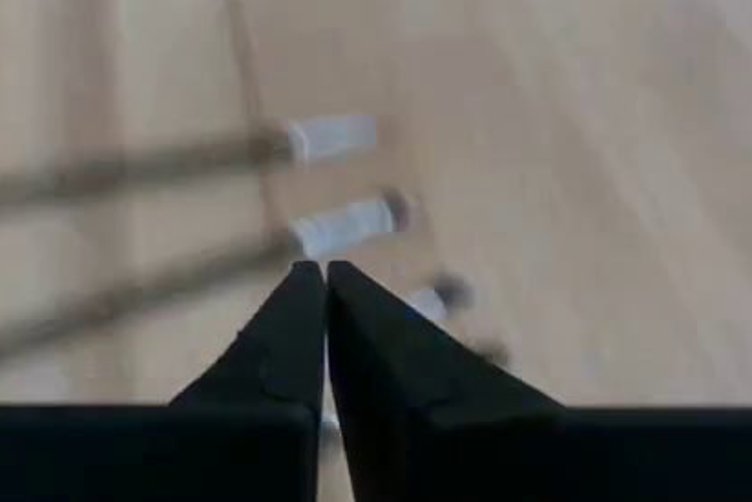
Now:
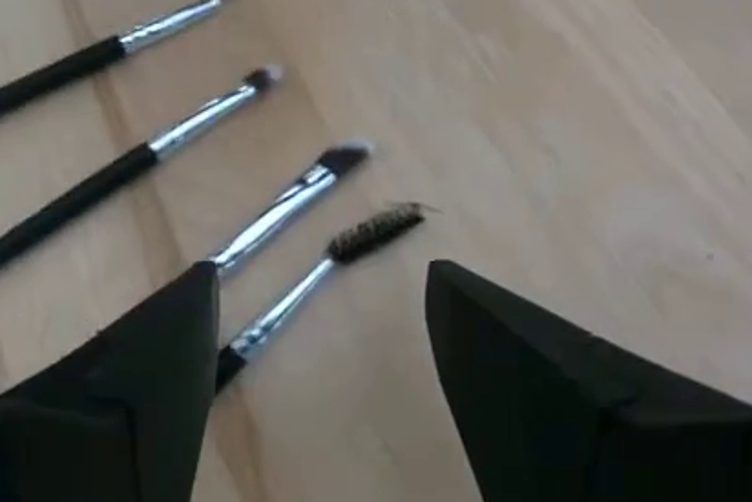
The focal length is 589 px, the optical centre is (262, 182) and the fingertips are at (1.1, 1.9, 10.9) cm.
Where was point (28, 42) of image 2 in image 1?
[207, 106]
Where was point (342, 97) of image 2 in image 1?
[456, 236]
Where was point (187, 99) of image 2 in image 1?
[331, 202]
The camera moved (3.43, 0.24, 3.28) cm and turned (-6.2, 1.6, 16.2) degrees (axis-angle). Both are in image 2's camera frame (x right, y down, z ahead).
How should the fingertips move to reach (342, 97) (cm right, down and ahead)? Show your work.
Same point in image 1: (456, 236)
Lens distortion: small
Without the rotation = (456, 236) rotated by (6.2, -1.6, -16.2) degrees = (437, 119)
Parallax in x = 437 - 342 = 95 px
Pixels from centre = 437 - 262 = 175 px
Depth = (focal length * move right - pixels from centre * move ahead) / parallax = (589 * 3.43 - 175 * 3.28) / 95 = (2020.27 - 574) / 95 = 1446.27 / 95 = 15.2 cm
Right of the camera = (x - centre x) * depth / focal length = (342 - 262) * 15.2 / 589 = 2.1 cm
Down from the camera = (y - centre y) * depth / focal length = (97 - 182) * 15.2 / 589 = -2.2 cm
From the fingertips = (right, down, depth) - fingertips = (2.1, -2.2, 15.2) - (1.1, 1.9, 10.9) = (1.0, -4.1, 4.3) cm
Is that point where the fingertips would close? no
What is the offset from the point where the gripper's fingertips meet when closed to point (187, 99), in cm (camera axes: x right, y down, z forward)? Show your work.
Same point in image 1: (331, 202)
Lens distortion: small
Without the rotation = (331, 202) rotated by (6.2, -1.6, -16.2) degrees = (309, 121)
Parallax in x = 309 - 187 = 122 px
Pixels from centre = 309 - 262 = 47 px
Depth = (focal length * move right - pixels from centre * move ahead) / parallax = (589 * 3.43 - 47 * 3.28) / 122 = (2020.27 - 154.16) / 122 = 1866.11 / 122 = 15.3 cm
Right of the camera = (x - centre x) * depth / focal length = (187 - 262) * 15.3 / 589 = -1.9 cm
Down from the camera = (y - centre y) * depth / focal length = (99 - 182) * 15.3 / 589 = -2.2 cm
From the fingertips = (right, down, depth) - fingertips = (-1.9, -2.2, 15.3) - (1.1, 1.9, 10.9) = (-3.0, -4.1, 4.4) cm
Is that point where the fingertips would close? no
